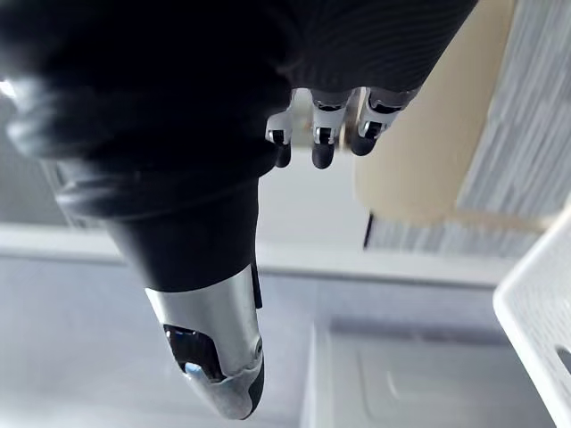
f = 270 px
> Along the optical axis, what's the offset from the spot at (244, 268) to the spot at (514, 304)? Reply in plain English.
28.3 cm farther.
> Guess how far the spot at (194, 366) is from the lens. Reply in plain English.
7.3 cm, roughly.
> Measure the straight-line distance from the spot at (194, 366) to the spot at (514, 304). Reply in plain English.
I'd say 43.8 cm.
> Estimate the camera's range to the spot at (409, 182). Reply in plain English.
Around 50.9 cm.
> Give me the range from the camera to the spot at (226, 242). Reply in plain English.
Its depth is about 6.1 cm.
